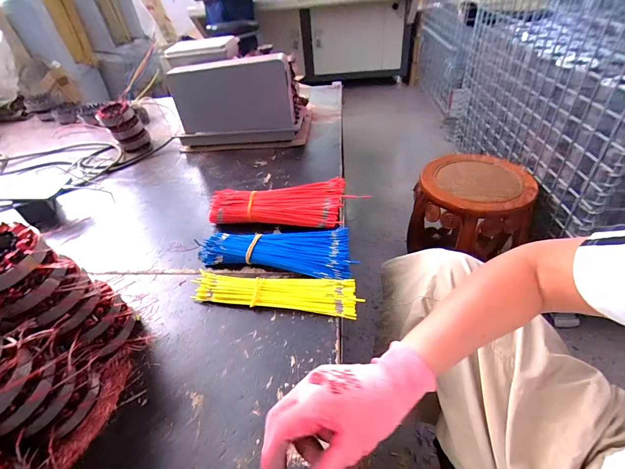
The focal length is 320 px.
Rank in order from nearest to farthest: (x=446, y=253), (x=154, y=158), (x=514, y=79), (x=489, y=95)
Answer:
(x=446, y=253)
(x=154, y=158)
(x=514, y=79)
(x=489, y=95)

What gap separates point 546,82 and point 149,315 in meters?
1.09

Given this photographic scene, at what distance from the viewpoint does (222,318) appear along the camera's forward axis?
0.46 meters

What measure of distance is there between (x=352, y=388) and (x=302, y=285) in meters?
0.22

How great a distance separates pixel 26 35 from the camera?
1.45 m

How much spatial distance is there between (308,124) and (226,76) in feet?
0.79

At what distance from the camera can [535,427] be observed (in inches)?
14.78

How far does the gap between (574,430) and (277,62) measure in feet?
2.64

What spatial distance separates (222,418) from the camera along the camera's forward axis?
14.06 inches

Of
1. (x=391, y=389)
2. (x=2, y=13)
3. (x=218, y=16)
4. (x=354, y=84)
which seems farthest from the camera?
(x=354, y=84)

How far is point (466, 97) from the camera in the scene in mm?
1376

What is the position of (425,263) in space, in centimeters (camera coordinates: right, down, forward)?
(19.0, 4.9, 53.6)

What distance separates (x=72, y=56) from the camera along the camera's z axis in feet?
5.45

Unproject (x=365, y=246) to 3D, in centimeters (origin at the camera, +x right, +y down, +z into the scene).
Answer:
(22.3, 5.0, 133.4)

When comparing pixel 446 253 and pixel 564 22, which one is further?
pixel 564 22

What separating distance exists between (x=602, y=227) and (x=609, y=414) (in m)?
0.56

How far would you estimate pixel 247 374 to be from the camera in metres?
0.39

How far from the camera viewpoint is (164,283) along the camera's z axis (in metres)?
0.51

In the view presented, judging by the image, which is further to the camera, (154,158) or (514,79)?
(514,79)

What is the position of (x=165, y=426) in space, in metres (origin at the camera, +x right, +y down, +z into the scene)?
(-0.165, 0.216, 0.359)

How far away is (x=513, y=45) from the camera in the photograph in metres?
1.03

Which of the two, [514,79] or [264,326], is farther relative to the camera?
[514,79]

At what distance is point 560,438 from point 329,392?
0.985 feet
